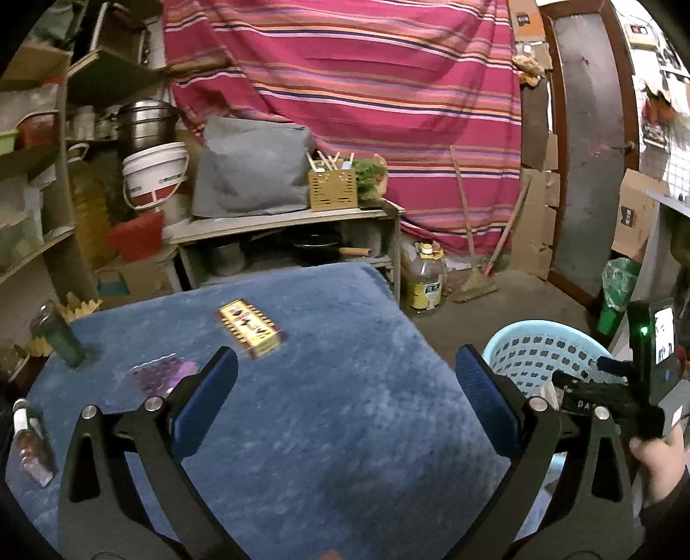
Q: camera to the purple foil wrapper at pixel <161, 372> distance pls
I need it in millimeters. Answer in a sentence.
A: Seen from the camera, the purple foil wrapper at pixel <161, 372> lies at a depth of 293 millimeters.
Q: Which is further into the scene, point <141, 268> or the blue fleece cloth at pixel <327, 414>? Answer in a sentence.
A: Of point <141, 268> and the blue fleece cloth at pixel <327, 414>, the one with the larger depth is point <141, 268>.
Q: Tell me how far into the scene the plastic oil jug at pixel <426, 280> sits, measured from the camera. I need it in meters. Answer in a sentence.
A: The plastic oil jug at pixel <426, 280> has a depth from the camera of 1.188 meters.
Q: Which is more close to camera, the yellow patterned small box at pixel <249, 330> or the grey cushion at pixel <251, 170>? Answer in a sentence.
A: In this photo, of the yellow patterned small box at pixel <249, 330> and the grey cushion at pixel <251, 170>, the one closer to the camera is the yellow patterned small box.
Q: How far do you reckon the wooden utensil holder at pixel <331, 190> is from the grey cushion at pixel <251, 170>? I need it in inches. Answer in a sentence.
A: In the real scene, the wooden utensil holder at pixel <331, 190> and the grey cushion at pixel <251, 170> are separated by 11.0 inches, point to point.
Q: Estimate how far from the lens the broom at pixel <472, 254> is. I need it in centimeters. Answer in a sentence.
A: From the lens, the broom at pixel <472, 254> is about 138.0 centimeters away.
